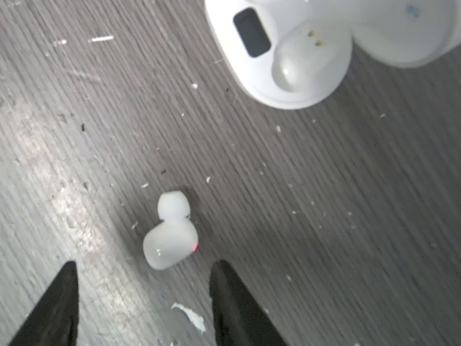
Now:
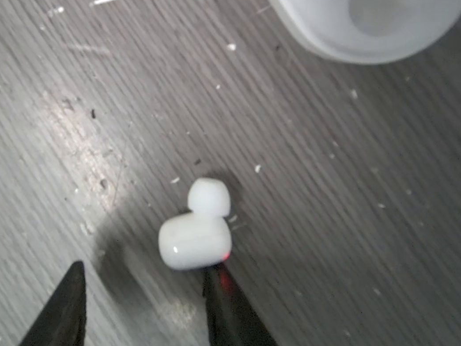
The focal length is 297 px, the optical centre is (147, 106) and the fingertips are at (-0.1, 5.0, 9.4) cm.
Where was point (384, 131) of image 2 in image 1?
[297, 157]
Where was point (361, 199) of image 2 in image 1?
[280, 206]
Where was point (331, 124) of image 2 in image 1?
[262, 150]
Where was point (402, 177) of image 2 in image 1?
[308, 192]
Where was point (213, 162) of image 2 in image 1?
[175, 172]
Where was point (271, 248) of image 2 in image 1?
[215, 242]
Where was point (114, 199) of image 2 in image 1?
[94, 198]
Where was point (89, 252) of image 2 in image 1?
[69, 242]
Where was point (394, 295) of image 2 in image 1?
[300, 281]
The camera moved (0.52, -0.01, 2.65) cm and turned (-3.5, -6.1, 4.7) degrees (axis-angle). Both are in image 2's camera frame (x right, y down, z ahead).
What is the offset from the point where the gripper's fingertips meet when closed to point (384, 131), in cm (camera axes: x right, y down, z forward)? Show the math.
In image 1: (297, 157)
Lens distortion: small
Corrected for the turn = (297, 157) rotated by (3.5, 6.1, -4.7) degrees = (341, 127)
Shift in x = 341 − 384 = -43 px
Pixels from centre = 341 − 147 = 194 px
Depth = (focal length × move right − pixels from centre × move ahead) ÷ shift = (297 × 0.52 − 194 × 2.65) ÷ (-43) = (154.44 − 514.1) ÷ (-43) = -359.66 ÷ (-43) = 8.4 cm
Right of the camera = (x − centre x) × depth ÷ focal length = (384 − 147) × 8.4 ÷ 297 = 6.7 cm
Down from the camera = (y − centre y) × depth ÷ focal length = (131 − 106) × 8.4 ÷ 297 = 0.7 cm
From the fingertips = (right, down, depth) − fingertips = (6.7, 0.7, 8.4) − (-0.1, 5.0, 9.4) = (6.8, -4.3, -1.0) cm
If I closed now, would that point be between the fingertips? no
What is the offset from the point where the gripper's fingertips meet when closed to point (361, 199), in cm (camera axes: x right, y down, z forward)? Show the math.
In image 1: (280, 206)
Lens distortion: small
Corrected for the turn = (280, 206) rotated by (3.5, 6.1, -4.7) degrees = (325, 178)
Shift in x = 325 − 361 = -36 px
Pixels from centre = 325 − 147 = 178 px
Depth = (focal length × move right − pixels from centre × move ahead) ÷ shift = (297 × 0.52 − 178 × 2.65) ÷ (-36) = (154.44 − 471.7) ÷ (-36) = -317.26 ÷ (-36) = 8.8 cm
Right of the camera ≈ 6.4 cm
Down from the camera ≈ 2.6 cm
From the fingertips = (right, down, depth) − fingertips = (6.4, 2.6, 8.8) − (-0.1, 5.0, 9.4) = (6.5, -2.4, -0.6) cm
If I closed now, would that point be between the fingertips? no
